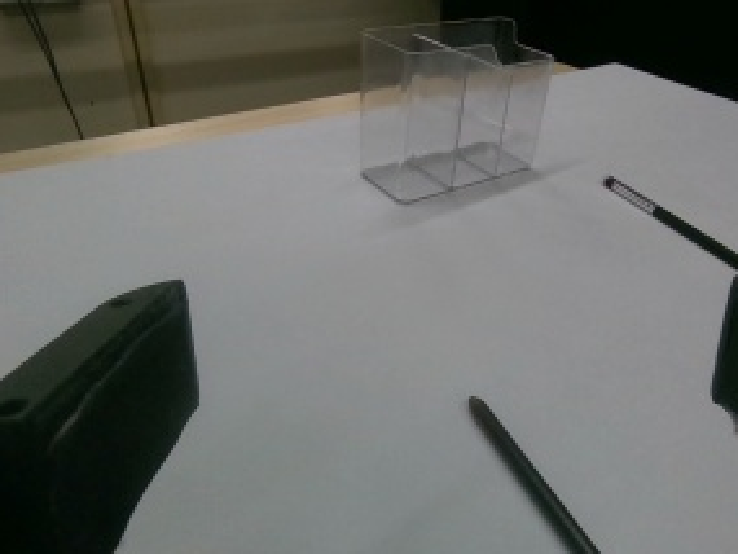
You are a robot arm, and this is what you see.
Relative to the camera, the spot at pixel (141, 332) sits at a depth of 7.9 cm.
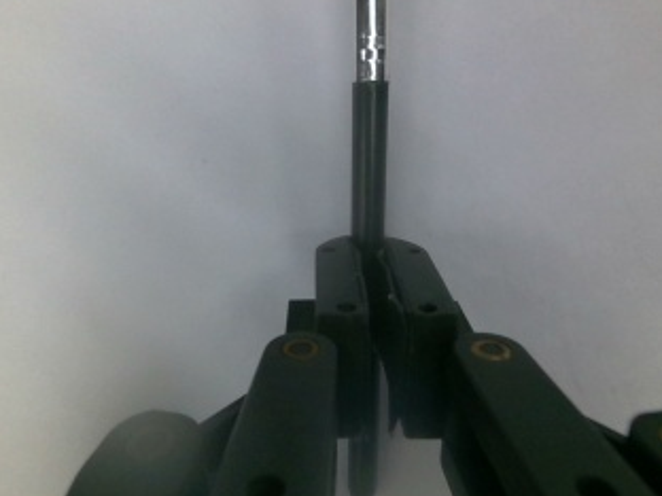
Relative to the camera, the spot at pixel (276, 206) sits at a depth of 11.3 cm.
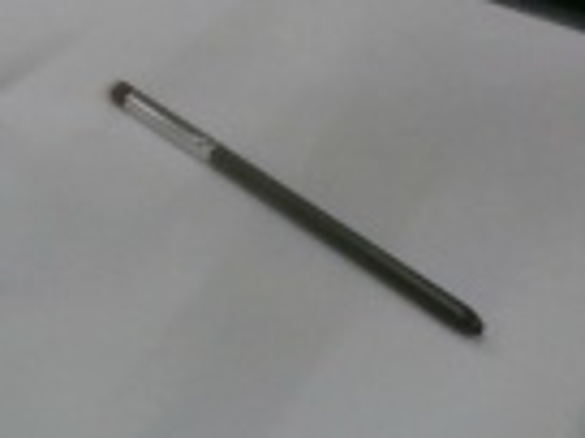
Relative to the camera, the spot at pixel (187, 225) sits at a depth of 28.2 cm.
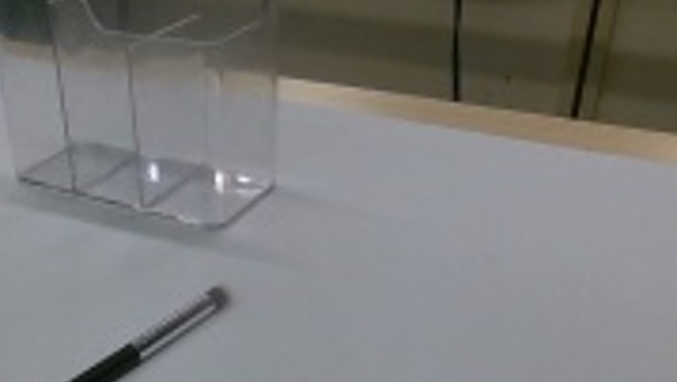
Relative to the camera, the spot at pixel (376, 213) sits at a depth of 38.7 cm.
